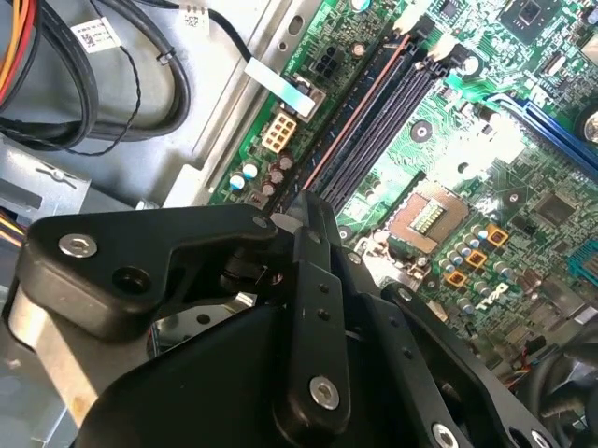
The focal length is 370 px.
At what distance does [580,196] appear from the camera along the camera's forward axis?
22.3 cm

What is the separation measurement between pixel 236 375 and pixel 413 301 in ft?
0.221

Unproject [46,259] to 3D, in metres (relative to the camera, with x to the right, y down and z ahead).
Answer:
(-0.043, 0.006, 0.063)

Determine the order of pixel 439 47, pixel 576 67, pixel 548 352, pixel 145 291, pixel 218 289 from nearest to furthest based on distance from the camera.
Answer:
pixel 145 291 → pixel 218 289 → pixel 439 47 → pixel 576 67 → pixel 548 352

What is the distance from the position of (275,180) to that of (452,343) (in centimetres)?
12.3

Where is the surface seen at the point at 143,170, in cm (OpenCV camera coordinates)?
(-9.1, -3.1, 21.7)

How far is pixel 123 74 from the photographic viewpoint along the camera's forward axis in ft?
0.635

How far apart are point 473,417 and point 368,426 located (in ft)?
0.110

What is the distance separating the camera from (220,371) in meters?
0.066

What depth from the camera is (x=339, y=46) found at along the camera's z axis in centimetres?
17.8

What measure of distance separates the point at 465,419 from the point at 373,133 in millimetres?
142

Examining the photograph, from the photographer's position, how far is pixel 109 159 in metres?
0.211

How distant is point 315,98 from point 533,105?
112mm

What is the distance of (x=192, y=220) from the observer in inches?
3.72

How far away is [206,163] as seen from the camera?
21.3 cm

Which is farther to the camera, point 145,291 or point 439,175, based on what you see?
point 439,175

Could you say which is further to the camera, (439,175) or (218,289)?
(439,175)

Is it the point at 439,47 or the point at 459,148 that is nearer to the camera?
the point at 439,47

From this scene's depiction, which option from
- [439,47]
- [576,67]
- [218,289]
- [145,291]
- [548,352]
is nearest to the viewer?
[145,291]

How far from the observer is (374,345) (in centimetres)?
8.4

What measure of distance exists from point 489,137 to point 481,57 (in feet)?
0.142

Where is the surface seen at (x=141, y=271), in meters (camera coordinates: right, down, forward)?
(-0.030, 0.009, 0.071)

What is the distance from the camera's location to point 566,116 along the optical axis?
20.0cm
